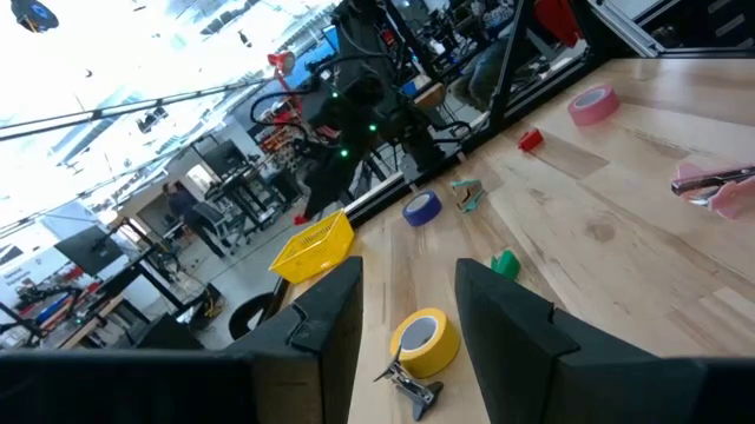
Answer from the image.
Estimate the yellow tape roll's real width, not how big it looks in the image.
5.6 cm.
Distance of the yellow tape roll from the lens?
35.0 cm.
